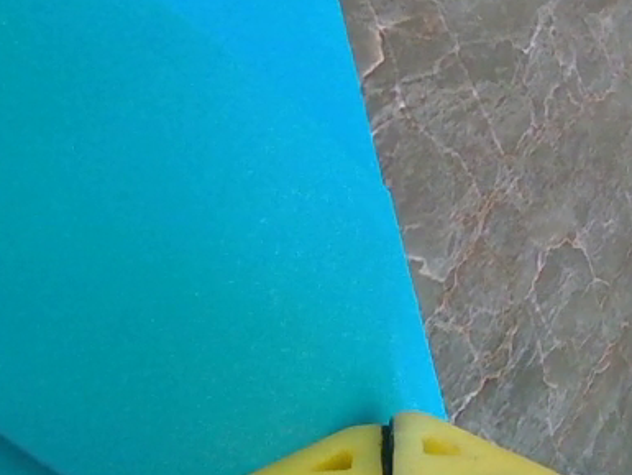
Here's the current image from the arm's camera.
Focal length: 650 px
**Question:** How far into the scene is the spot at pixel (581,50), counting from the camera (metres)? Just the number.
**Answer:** 0.132

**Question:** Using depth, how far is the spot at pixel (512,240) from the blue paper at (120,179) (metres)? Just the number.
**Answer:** 0.078

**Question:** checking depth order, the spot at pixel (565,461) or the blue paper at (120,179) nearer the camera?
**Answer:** blue paper at (120,179)

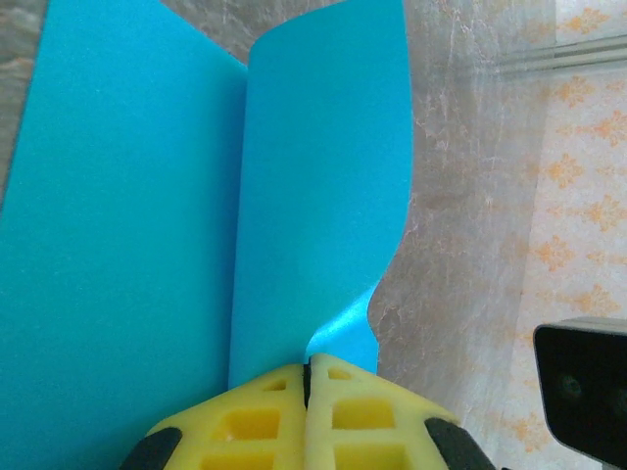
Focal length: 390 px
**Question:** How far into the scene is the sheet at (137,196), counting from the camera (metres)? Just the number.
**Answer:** 0.061

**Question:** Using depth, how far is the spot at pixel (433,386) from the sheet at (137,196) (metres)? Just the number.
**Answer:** 0.209

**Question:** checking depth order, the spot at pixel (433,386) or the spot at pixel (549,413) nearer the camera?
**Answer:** spot at pixel (549,413)

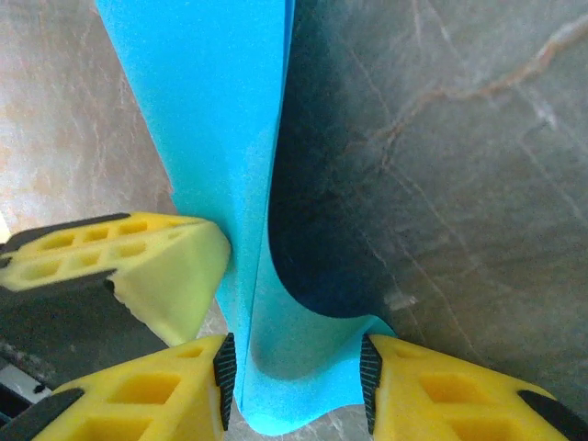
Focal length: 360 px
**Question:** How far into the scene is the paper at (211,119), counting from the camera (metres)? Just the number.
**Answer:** 0.108

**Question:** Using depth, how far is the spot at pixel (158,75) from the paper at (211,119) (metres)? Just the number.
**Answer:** 0.025

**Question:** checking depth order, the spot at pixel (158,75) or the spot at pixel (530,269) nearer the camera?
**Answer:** spot at pixel (530,269)

